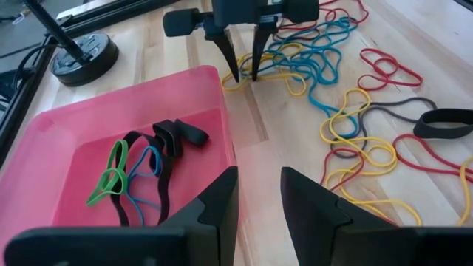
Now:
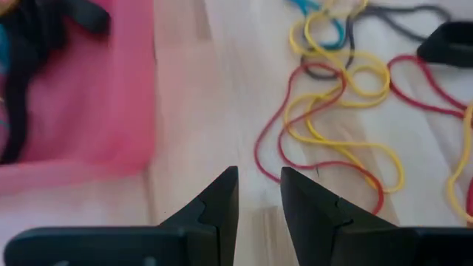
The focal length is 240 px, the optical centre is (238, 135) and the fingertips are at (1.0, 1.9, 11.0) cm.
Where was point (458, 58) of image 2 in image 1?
[444, 134]
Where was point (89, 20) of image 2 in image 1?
[195, 138]
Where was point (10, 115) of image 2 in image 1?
[162, 202]
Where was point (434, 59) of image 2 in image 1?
[427, 136]
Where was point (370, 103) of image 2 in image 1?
[385, 171]
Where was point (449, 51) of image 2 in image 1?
[436, 129]
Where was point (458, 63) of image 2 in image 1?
[446, 137]
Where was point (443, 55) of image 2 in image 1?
[432, 132]
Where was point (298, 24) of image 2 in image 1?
[325, 123]
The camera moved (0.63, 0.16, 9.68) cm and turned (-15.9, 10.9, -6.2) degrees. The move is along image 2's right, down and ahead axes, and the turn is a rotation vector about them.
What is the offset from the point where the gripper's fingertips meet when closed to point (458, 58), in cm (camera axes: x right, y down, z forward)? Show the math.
Same point in image 1: (444, 134)
Lens distortion: small
With the camera's turn undone = (444, 134) rotated by (15.9, -10.9, 6.2) degrees = (382, 88)
Parallax in x = 382 - 458 = -76 px
Pixels from centre = 382 - 238 = 144 px
Depth = (focal length * move right - pixels from centre * move ahead) / parallax = (240 * 0.63 - 144 * 9.68) / (-76) = (151.2 - 1393.92) / (-76) = -1242.72 / (-76) = 16.4 cm
Right of the camera ~ 15.2 cm
Down from the camera ~ -5.3 cm
Offset = (right, down, depth) - fingertips = (15.2, -5.3, 16.4) - (1.0, 1.9, 11.0) = (14.2, -7.2, 5.4) cm
If I closed now, would that point be between the fingertips? no
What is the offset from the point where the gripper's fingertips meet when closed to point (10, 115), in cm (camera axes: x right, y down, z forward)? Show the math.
Same point in image 1: (162, 202)
Lens distortion: small
With the camera's turn undone = (162, 202) rotated by (15.9, -10.9, 6.2) degrees = (108, 125)
Parallax in x = 108 - 10 = 98 px
Pixels from centre = 108 - 238 = -130 px
Depth = (focal length * move right - pixels from centre * move ahead) / parallax = (240 * 0.63 - (-130) * 9.68) / 98 = (151.2 - (-1258.4)) / 98 = 1409.6 / 98 = 14.4 cm
Right of the camera ~ -13.9 cm
Down from the camera ~ -1.2 cm
Offset = (right, down, depth) - fingertips = (-13.9, -1.2, 14.4) - (1.0, 1.9, 11.0) = (-14.9, -3.1, 3.4) cm
If I closed now, would that point be between the fingertips? no
